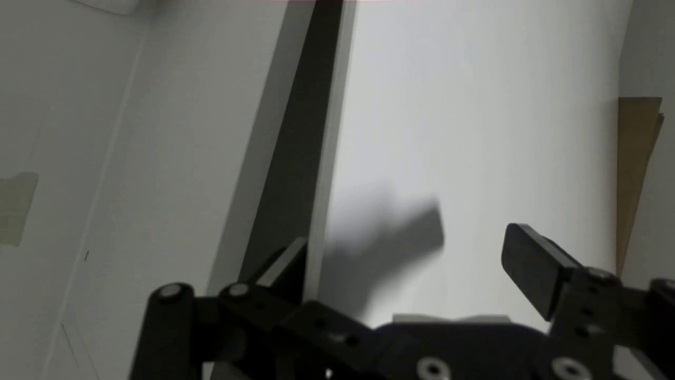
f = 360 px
The camera depth at point (46, 64) is 341 mm.
The estimated depth of point (104, 111) from the camera is 381 mm.
Of point (454, 335) and point (43, 346), the more remote from the camera is point (43, 346).
Point (119, 161) lies at roughly 366 mm from the camera.
The camera depth at point (247, 27) is 235 mm.
distance from point (454, 335) to point (46, 64) is roughly 422 mm
Point (87, 209) has a depth from the camera of 381 mm.
